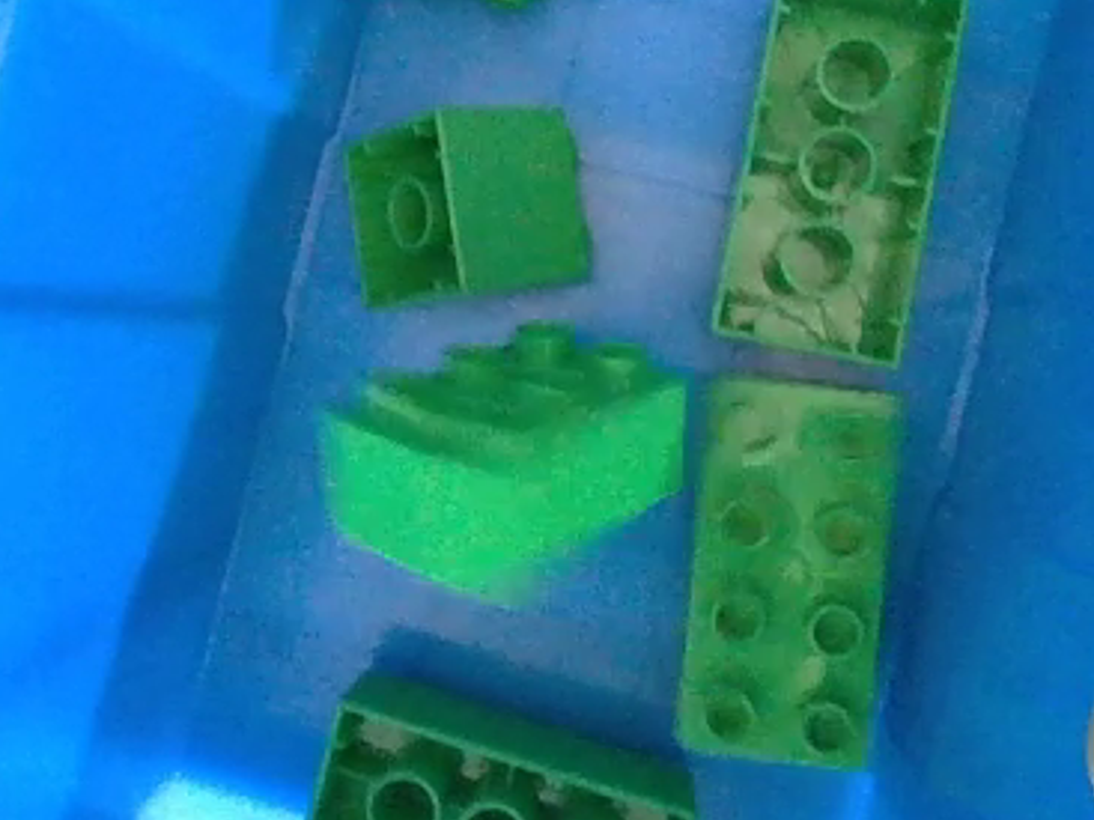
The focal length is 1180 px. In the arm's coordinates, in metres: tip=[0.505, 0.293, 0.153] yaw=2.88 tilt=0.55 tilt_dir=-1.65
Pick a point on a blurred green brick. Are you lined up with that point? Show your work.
Blurred green brick: pixel (505, 454)
Spot straight below the gripper: (584, 501)
Offset right in the image: about -0.007 m
Offset up in the image: about 0.015 m
Image right, in the arm's axes = (cos(yaw), sin(yaw)) = (cos(2.88), sin(2.88)) = (-0.966, 0.259)
Image up, in the arm's axes = (-sin(yaw), cos(yaw)) = (-0.259, -0.966)
Move = offset right * image right + offset up * image up = -0.007 * (-0.966, 0.259) + 0.015 * (-0.259, -0.966) = (0.003, -0.016) m
New position = tip + move = (0.505, 0.293) + (0.003, -0.016) = (0.508, 0.277) m
Distance to move = sqrt(0.003^2 + (-0.016)^2) = 0.016 m
Lined up (within 0.02 m)? 0.016 < 0.02, so yes
